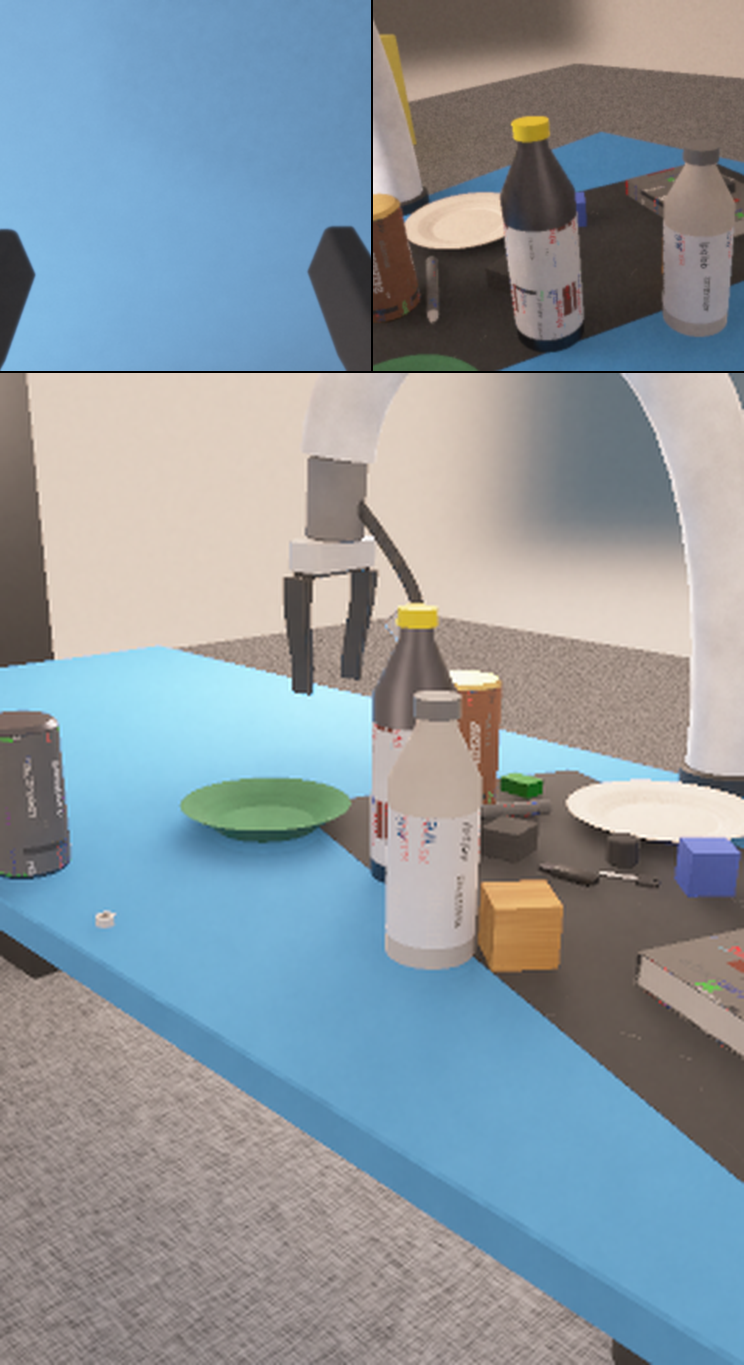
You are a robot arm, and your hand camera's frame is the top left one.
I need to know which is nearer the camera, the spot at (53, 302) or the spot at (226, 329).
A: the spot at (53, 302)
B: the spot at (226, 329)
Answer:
A: the spot at (53, 302)
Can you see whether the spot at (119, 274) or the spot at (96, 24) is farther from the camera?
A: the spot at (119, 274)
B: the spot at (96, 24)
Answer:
A: the spot at (119, 274)
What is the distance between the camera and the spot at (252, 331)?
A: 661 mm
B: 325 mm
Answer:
B: 325 mm
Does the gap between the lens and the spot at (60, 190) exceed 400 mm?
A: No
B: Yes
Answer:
A: No
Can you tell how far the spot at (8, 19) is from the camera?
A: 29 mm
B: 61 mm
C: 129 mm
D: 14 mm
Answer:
C: 129 mm
